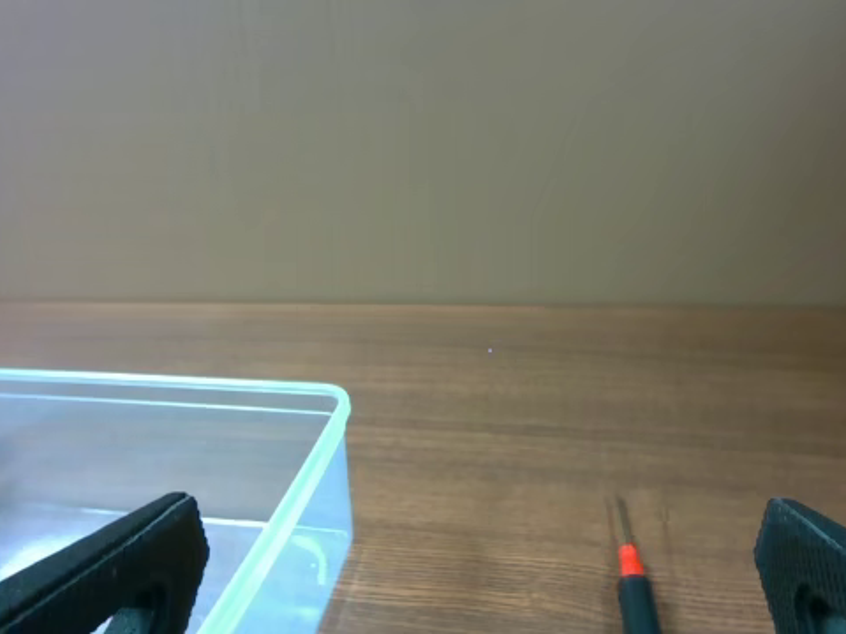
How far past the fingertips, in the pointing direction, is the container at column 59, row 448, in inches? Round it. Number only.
9
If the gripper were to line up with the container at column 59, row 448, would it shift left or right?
left
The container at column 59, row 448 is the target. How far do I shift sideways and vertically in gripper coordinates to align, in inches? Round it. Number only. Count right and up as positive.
[-11, -6]
